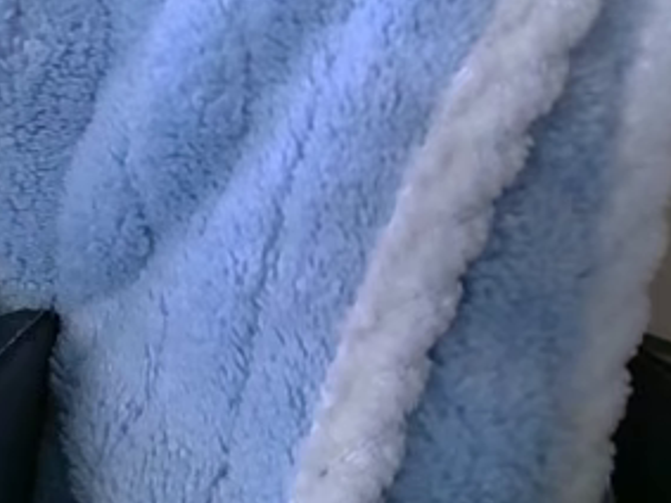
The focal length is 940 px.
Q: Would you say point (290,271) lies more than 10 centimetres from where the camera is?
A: no
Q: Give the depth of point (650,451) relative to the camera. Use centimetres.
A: It's 10.4 centimetres away.
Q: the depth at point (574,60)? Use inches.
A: That's 3.4 inches.
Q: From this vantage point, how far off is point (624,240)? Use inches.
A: Around 3.5 inches.
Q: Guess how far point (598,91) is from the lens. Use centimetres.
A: Approximately 8.8 centimetres.
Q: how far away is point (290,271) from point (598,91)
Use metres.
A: They're about 0.032 metres apart.
